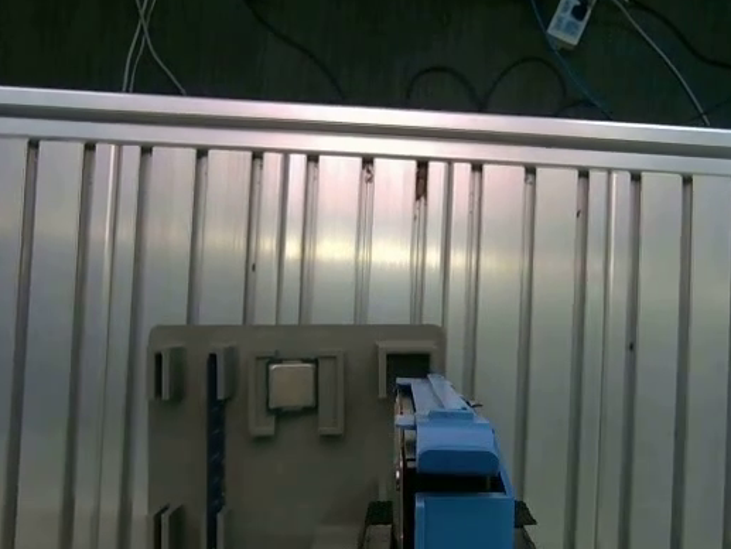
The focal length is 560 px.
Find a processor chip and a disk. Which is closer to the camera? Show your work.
Processor chip: pixel (293, 384), depth ≈ 38.5 cm
Disk: pixel (455, 518), depth ≈ 11.6 cm
Compare the depths: 11.6 < 38.5
Closer to the camera: disk
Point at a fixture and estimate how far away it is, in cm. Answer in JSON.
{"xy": [200, 532], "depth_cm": 38.2}
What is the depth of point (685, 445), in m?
0.41
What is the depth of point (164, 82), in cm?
123.8
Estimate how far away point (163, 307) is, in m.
0.40
